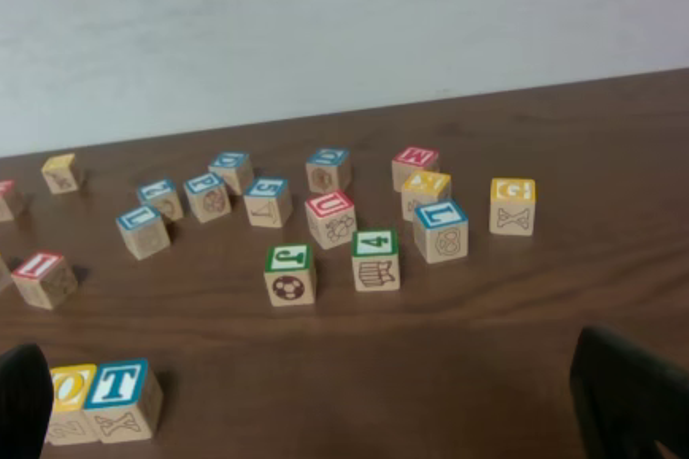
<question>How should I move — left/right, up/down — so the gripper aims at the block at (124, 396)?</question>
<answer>left 3.6 inches and down 5.3 inches</answer>
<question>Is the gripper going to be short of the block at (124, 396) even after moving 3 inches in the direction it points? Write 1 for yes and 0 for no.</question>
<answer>1</answer>
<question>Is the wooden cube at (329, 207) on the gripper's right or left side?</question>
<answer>right</answer>
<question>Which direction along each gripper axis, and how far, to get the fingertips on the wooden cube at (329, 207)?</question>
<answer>right 0.9 inches, down 3.9 inches and forward 11.1 inches</answer>
